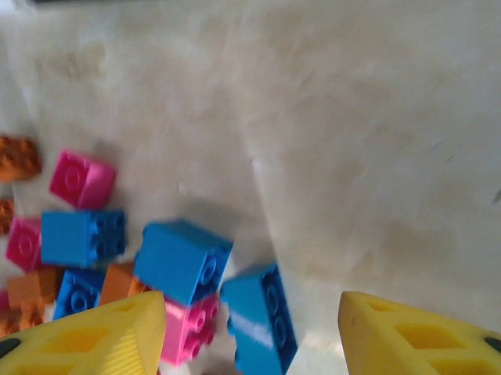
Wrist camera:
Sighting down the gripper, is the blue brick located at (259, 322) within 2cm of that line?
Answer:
no
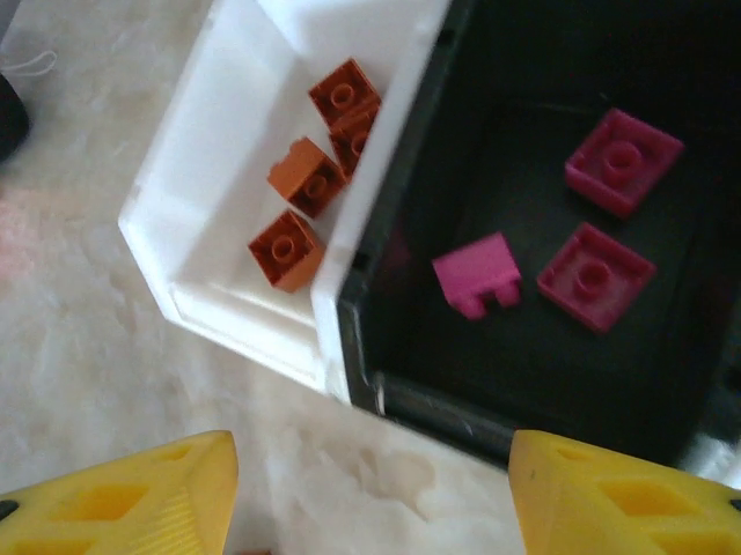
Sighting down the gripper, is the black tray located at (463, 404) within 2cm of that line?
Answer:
no
